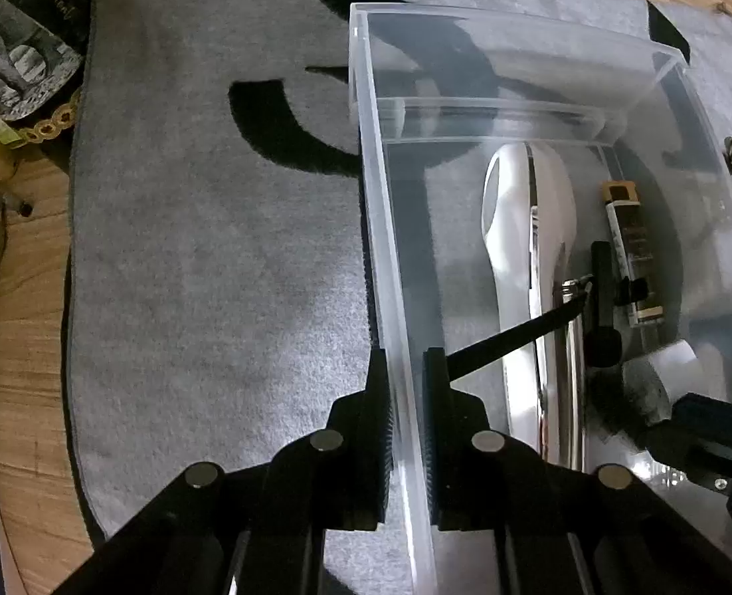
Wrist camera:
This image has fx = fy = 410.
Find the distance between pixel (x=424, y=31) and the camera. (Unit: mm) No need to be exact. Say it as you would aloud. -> One hundred twenty-three millimetres
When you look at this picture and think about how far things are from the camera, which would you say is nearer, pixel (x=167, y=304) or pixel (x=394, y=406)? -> Pixel (x=394, y=406)
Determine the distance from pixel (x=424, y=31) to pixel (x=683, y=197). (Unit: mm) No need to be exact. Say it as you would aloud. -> One hundred thirty-six millimetres
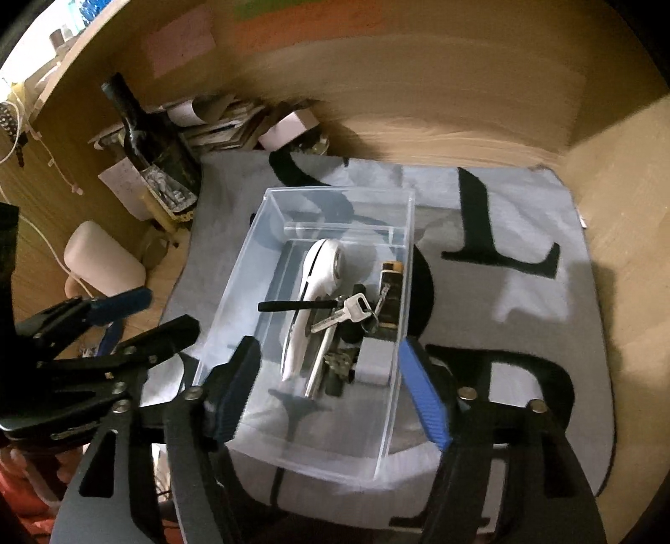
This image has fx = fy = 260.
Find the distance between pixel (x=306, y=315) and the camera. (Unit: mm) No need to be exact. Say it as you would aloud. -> Two hundred sixteen millimetres
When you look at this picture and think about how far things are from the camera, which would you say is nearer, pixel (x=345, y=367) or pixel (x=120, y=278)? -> Pixel (x=345, y=367)
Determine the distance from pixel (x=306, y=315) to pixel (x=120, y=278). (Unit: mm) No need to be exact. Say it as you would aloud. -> Two hundred ninety-seven millimetres
